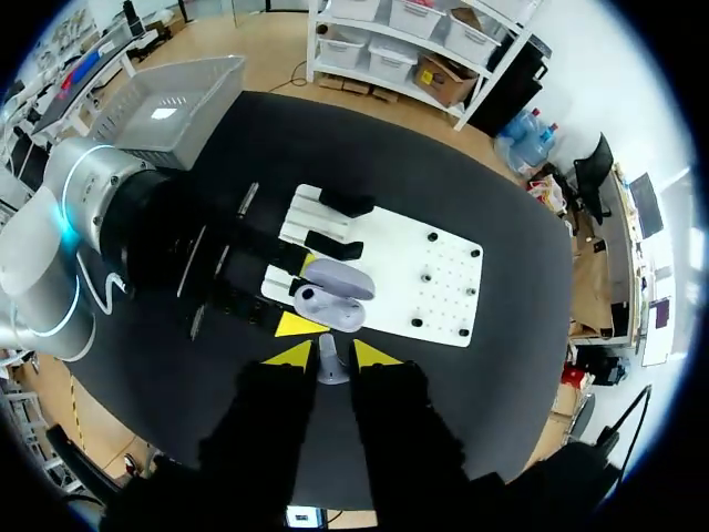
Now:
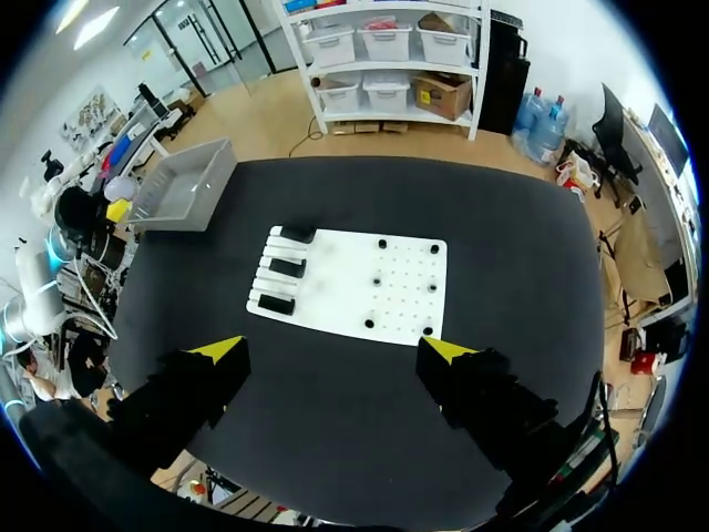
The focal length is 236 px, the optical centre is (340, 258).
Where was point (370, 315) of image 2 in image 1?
[416, 312]
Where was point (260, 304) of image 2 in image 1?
[292, 290]
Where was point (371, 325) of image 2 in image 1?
[420, 324]
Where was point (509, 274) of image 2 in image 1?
[520, 287]
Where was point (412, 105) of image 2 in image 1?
[409, 80]
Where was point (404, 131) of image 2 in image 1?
[393, 101]
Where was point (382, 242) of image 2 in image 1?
[433, 235]
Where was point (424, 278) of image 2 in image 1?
[464, 280]
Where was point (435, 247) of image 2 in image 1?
[476, 252]
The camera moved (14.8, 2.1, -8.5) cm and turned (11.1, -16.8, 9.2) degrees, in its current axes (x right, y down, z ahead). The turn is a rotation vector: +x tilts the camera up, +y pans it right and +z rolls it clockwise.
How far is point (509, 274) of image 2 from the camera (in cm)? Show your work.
Match in image 1: (520, 287)
Lens distortion: too large to triangulate
Depth by eye: about 29.4 cm
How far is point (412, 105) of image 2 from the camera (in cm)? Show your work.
Match in image 1: (409, 80)
Lens distortion: too large to triangulate
Depth by eye: about 139.5 cm
